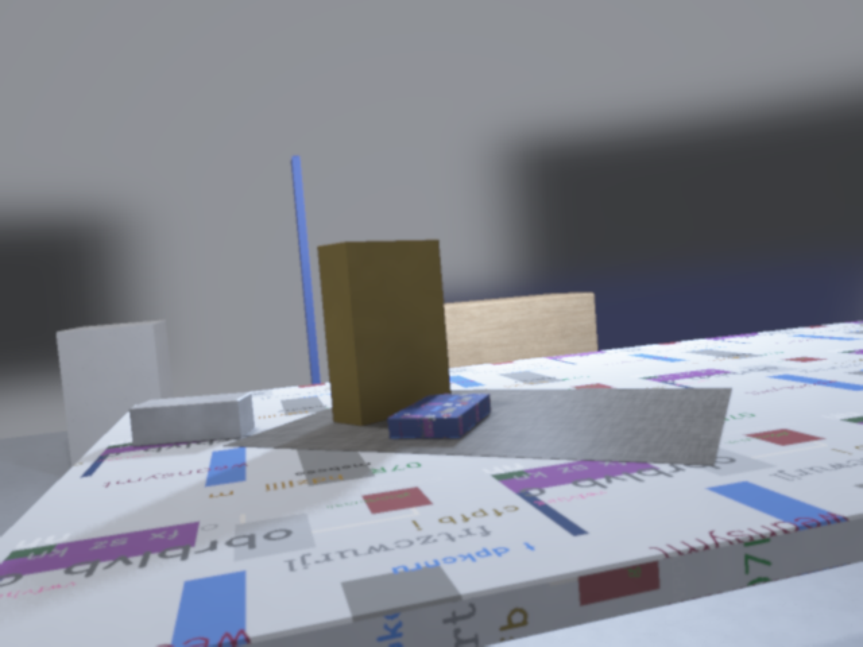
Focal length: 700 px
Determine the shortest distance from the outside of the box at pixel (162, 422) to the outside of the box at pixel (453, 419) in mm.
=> Roughly 182 mm
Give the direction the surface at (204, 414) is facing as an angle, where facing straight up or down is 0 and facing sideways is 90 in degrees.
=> Roughly 90 degrees
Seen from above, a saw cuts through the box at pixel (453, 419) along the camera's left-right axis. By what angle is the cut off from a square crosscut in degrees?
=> Roughly 19 degrees
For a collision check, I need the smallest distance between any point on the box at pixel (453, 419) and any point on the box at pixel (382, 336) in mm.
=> Roughly 19 mm
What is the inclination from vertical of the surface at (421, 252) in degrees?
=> Roughly 0 degrees
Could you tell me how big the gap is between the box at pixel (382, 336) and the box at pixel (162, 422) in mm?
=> Roughly 95 mm
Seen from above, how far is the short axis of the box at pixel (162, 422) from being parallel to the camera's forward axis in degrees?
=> Roughly 1 degree
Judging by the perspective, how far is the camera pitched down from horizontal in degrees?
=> Roughly 3 degrees
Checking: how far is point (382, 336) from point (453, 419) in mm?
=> Roughly 163 mm
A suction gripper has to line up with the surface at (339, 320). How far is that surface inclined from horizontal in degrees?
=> Roughly 90 degrees
